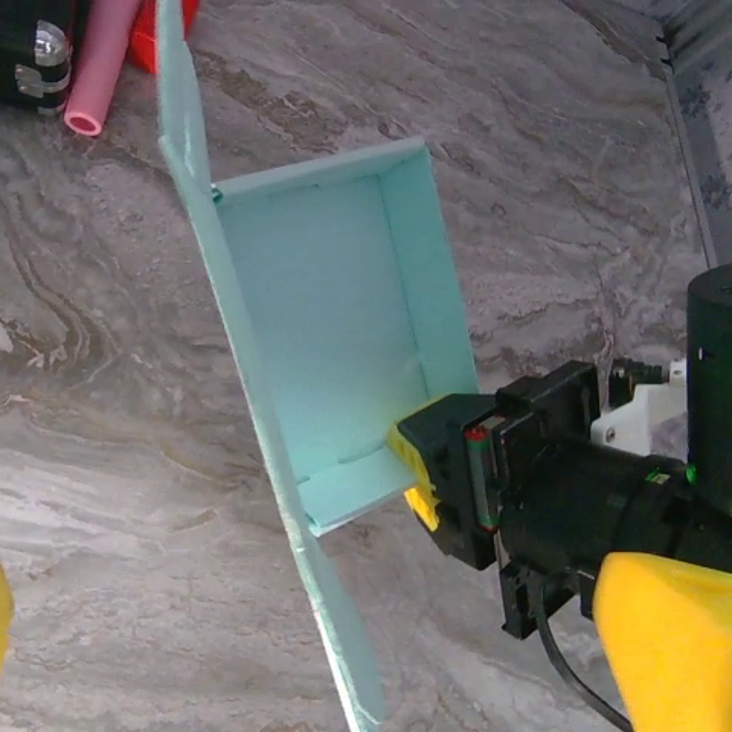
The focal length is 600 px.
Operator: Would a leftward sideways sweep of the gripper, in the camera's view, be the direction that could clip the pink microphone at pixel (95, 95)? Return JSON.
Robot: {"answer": "yes"}
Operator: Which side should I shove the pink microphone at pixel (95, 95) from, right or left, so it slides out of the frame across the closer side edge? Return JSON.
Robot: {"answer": "right"}
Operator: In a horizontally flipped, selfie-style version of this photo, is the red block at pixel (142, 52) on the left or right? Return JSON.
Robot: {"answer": "right"}
